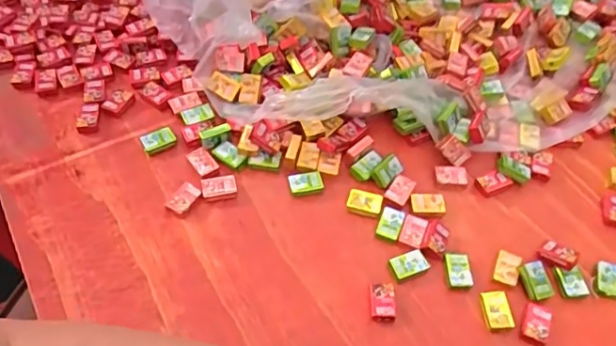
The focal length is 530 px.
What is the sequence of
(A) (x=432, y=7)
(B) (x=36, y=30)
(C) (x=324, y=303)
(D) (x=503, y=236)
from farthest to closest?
(A) (x=432, y=7), (B) (x=36, y=30), (D) (x=503, y=236), (C) (x=324, y=303)

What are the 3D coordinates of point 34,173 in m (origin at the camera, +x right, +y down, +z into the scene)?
(-0.211, 0.000, 0.411)

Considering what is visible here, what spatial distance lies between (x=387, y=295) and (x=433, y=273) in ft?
0.136

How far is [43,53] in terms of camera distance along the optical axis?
1.550ft

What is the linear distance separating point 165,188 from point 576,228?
31.8 centimetres

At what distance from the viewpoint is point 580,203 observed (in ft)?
1.388

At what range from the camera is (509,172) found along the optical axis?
1.398 feet

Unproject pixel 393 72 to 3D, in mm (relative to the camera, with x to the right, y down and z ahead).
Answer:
(71, -83, 444)

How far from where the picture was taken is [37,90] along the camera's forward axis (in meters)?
0.452

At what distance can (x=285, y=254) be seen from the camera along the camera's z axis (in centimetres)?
39.0

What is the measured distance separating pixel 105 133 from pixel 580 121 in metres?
0.402

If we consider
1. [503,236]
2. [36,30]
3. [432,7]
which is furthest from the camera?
[432,7]

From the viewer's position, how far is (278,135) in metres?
0.426

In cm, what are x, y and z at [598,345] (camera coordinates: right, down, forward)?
(19.5, 11.6, 35.7)

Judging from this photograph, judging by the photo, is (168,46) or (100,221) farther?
(168,46)

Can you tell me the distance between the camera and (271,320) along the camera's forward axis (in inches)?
14.06

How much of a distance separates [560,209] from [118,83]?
1.245 feet

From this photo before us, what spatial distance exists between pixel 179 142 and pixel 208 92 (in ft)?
0.169

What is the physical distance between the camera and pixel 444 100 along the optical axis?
1.481 feet

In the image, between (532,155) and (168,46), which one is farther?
(168,46)

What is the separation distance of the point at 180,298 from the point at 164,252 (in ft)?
0.122

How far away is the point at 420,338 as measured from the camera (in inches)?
14.13

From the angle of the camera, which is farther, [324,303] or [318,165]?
[318,165]
